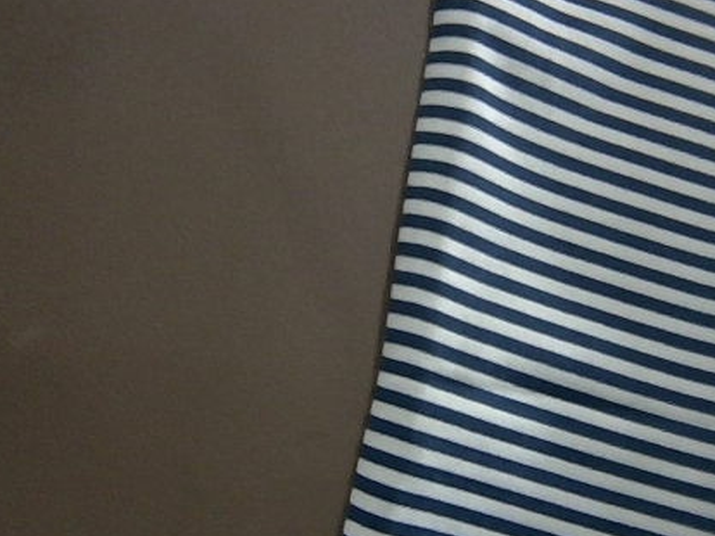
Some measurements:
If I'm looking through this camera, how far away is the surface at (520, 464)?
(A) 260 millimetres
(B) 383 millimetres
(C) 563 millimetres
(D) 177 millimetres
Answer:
D
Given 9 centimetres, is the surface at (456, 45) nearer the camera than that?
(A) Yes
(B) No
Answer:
B
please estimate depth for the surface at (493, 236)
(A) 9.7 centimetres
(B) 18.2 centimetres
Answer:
B
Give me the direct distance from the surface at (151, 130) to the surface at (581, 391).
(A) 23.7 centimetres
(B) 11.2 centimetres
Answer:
B
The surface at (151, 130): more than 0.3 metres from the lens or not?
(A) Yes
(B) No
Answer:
B
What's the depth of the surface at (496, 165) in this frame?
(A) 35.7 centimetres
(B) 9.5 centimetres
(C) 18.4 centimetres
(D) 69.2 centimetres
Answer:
C
